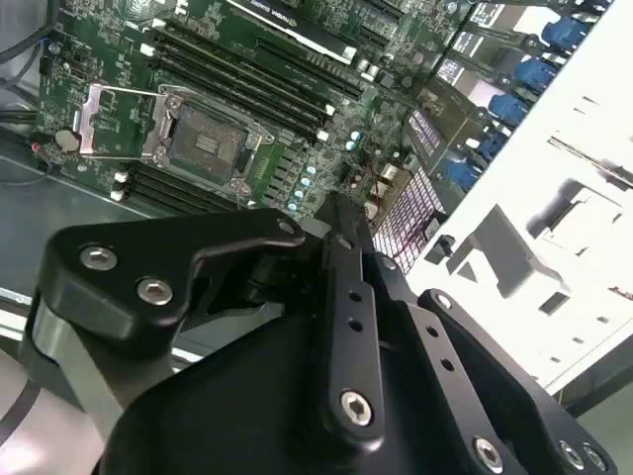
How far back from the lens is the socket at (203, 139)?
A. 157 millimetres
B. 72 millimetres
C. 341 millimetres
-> C
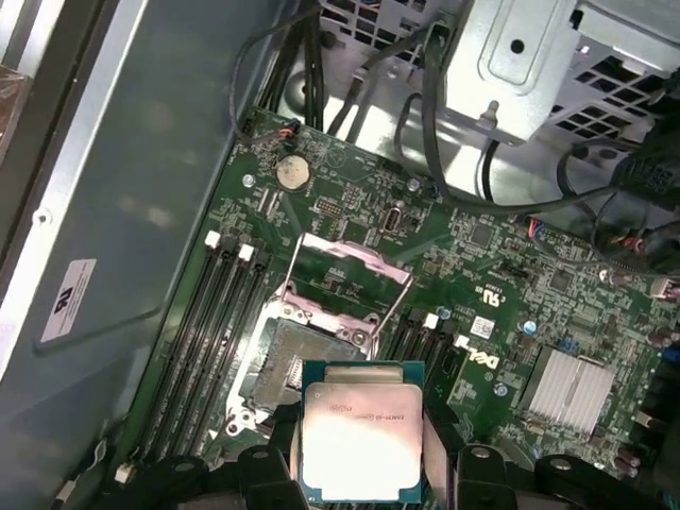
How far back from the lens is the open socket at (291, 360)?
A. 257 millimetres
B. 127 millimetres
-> A
